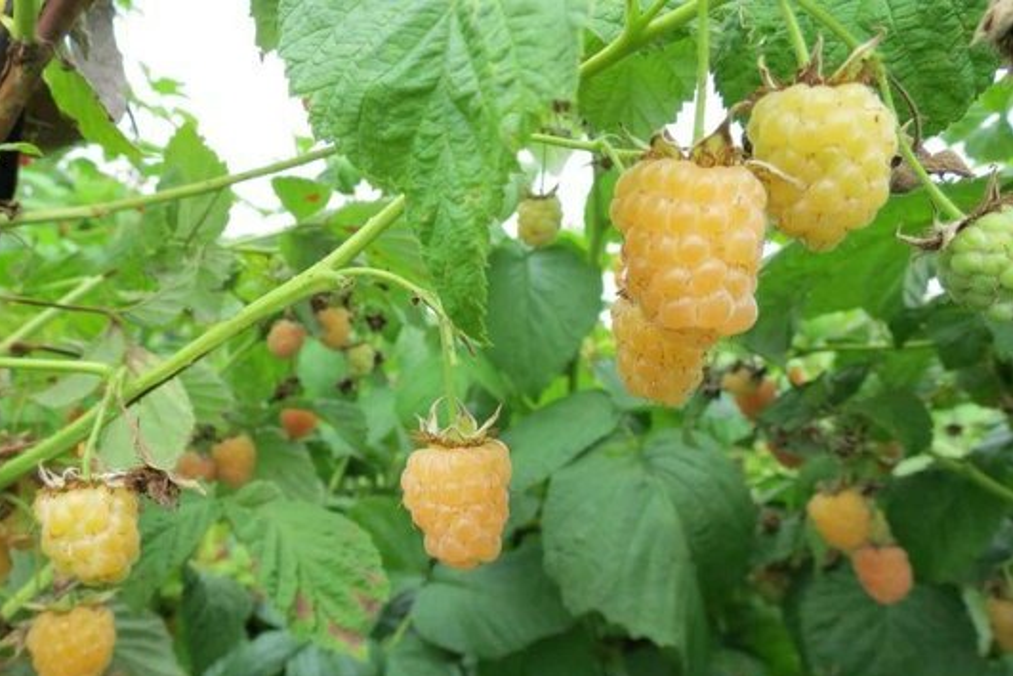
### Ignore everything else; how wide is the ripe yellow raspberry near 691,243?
0.020 meters

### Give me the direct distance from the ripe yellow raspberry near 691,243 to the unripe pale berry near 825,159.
0.022 meters

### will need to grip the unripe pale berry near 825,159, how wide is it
0.023 meters

